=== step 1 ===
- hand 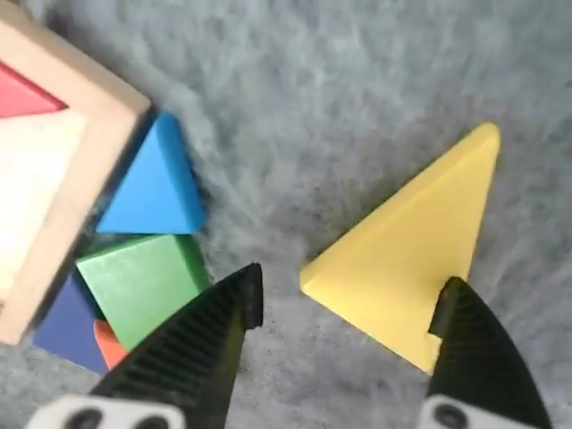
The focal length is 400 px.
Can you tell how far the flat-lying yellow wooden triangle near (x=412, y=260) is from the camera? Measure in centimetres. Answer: About 11.3 cm from the camera.
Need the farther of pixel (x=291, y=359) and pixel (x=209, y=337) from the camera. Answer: My answer is pixel (x=291, y=359).
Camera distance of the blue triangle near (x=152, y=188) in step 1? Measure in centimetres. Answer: Maybe 10.9 cm.
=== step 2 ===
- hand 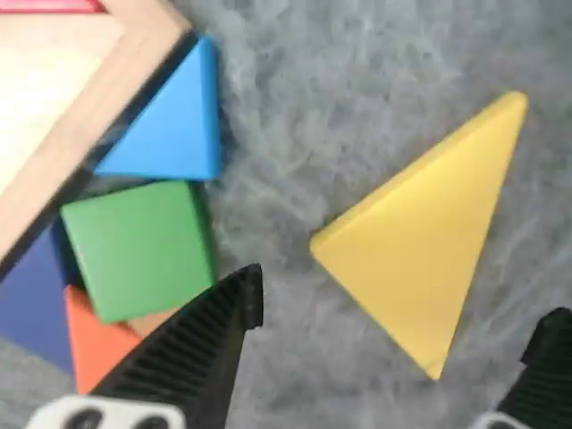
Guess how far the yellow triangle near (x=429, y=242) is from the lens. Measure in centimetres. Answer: It's about 11.6 cm away.
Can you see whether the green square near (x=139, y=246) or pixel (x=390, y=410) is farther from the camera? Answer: Pixel (x=390, y=410) is the more distant one.
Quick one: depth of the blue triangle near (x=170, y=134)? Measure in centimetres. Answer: The camera is 10.1 cm from the blue triangle near (x=170, y=134).
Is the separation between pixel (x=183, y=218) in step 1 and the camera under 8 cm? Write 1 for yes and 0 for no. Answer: 0
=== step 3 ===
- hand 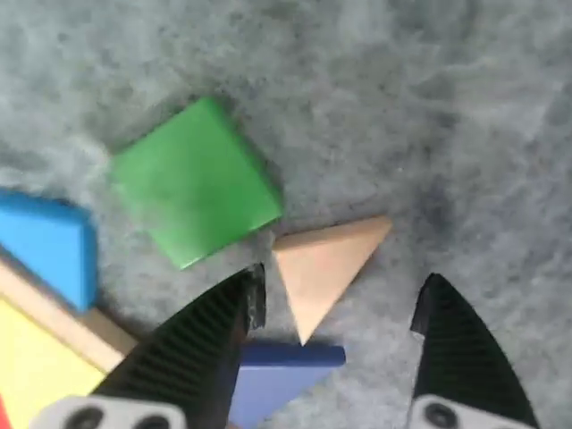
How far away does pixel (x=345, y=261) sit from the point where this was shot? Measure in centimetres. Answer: It's roughly 11.1 cm from the lens.
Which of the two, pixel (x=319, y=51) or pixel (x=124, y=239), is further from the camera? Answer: Probably pixel (x=124, y=239).
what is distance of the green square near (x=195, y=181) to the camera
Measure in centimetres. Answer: Maybe 10.3 cm.
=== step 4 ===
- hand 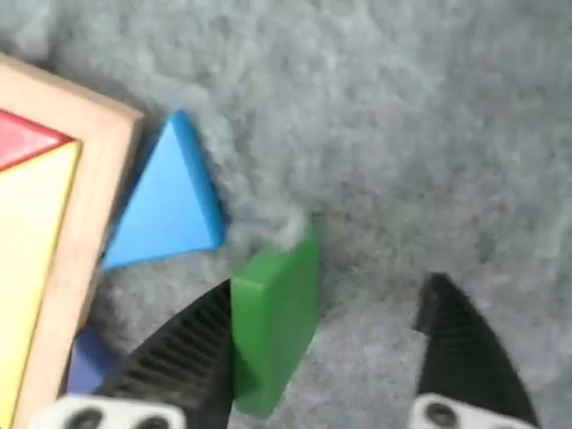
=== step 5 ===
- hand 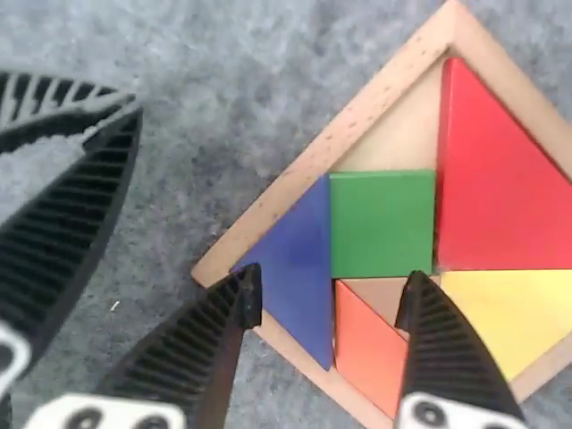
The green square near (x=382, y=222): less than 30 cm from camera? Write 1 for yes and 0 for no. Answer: 1
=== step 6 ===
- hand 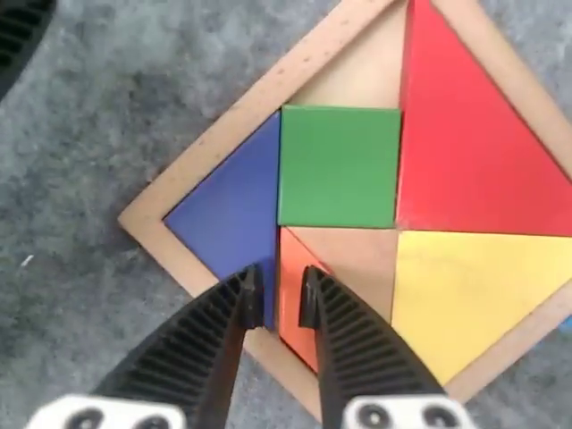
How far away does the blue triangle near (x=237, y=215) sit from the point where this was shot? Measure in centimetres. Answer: It's 12.7 cm away.
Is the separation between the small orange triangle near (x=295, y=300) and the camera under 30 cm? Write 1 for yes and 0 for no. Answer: 1
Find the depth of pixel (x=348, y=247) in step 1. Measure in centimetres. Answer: Pixel (x=348, y=247) in step 1 sits about 11.4 cm away.
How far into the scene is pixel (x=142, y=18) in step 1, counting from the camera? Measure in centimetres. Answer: Its depth is about 9.4 cm.
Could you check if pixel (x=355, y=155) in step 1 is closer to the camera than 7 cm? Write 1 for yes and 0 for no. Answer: 0
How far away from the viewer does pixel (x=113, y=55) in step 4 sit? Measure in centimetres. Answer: The camera is 9.4 cm from pixel (x=113, y=55) in step 4.
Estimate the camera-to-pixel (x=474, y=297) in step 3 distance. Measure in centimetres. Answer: Looks like 12.5 cm.
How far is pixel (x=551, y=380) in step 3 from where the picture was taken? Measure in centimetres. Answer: 13.6 cm or so.
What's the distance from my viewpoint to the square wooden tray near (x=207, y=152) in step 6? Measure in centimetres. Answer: The square wooden tray near (x=207, y=152) in step 6 sits about 12.3 cm away.
